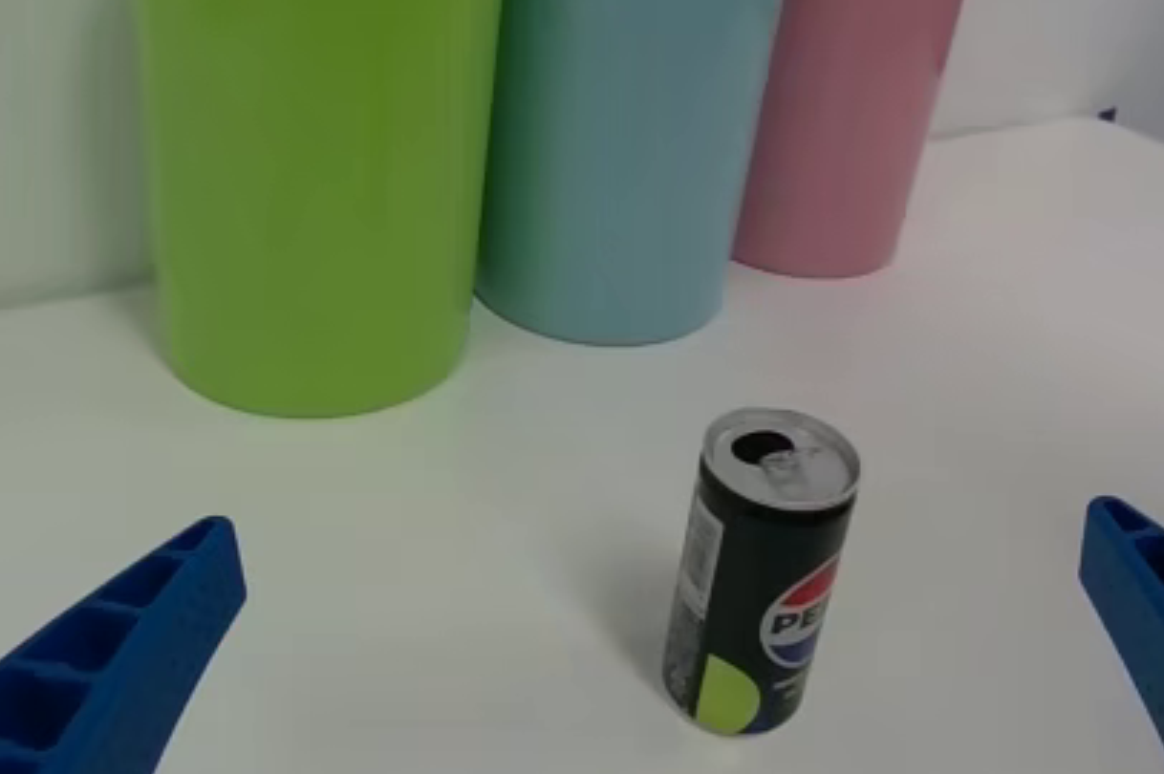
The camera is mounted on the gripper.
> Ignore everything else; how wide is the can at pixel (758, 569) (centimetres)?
about 5.1 centimetres
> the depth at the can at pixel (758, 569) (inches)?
about 14.0 inches
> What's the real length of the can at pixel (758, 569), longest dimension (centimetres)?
about 11.3 centimetres
